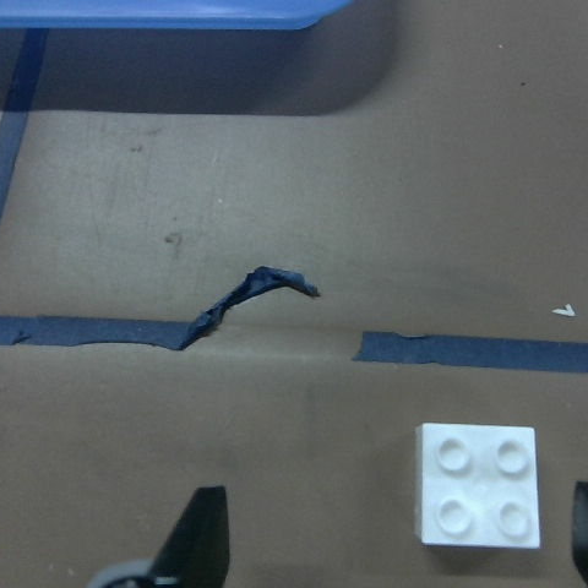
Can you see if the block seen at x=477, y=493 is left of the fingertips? nope
